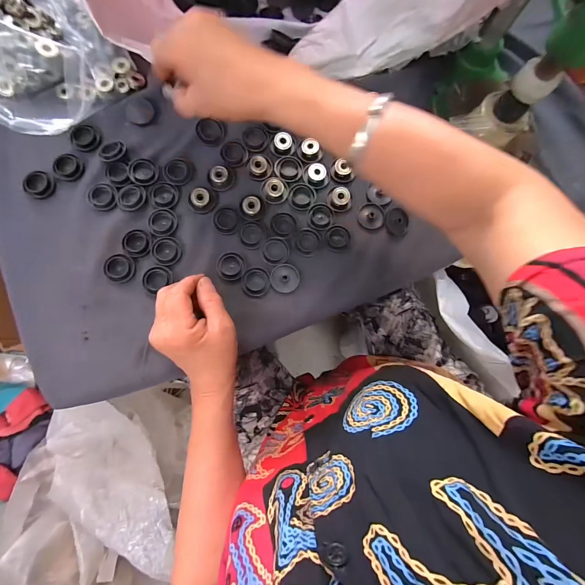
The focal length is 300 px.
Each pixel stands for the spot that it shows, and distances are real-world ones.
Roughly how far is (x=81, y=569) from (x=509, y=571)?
1.923ft

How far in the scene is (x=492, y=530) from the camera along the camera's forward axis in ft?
0.465

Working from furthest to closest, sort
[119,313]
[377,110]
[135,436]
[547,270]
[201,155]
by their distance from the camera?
[135,436] → [201,155] → [119,313] → [377,110] → [547,270]

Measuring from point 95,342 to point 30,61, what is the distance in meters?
0.338

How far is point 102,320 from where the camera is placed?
0.340m

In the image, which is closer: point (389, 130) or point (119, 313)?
point (389, 130)

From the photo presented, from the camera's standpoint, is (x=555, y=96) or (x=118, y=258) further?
(x=555, y=96)

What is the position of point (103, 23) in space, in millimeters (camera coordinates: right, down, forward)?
(-186, -265, 298)

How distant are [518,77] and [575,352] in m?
0.318

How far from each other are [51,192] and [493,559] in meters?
0.497

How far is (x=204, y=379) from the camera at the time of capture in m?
0.299

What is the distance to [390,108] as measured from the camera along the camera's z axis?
0.235 m

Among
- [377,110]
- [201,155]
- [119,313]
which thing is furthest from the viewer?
[201,155]

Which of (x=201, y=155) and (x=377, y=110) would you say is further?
(x=201, y=155)

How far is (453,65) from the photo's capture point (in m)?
0.384

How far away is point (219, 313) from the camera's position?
300 mm

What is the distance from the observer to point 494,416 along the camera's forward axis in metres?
0.185

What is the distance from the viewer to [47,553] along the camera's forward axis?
448mm

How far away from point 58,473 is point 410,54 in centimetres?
72.3

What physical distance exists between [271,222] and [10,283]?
0.302 m

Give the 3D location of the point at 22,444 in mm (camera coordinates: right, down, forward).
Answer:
(-575, 324, 644)

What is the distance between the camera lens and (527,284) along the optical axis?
18.9 cm

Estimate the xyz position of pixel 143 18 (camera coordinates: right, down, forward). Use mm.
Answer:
(-161, -297, 327)
